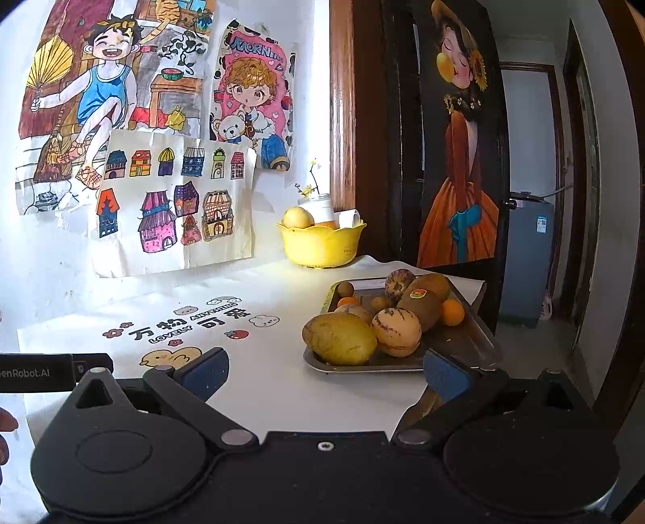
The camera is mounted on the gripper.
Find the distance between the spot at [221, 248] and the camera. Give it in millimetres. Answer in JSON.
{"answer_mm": 614}
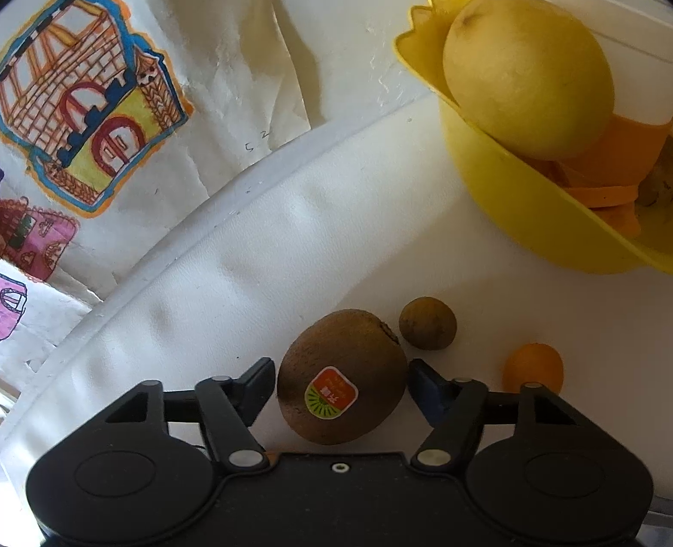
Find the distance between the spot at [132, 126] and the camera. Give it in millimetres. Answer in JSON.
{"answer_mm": 112}
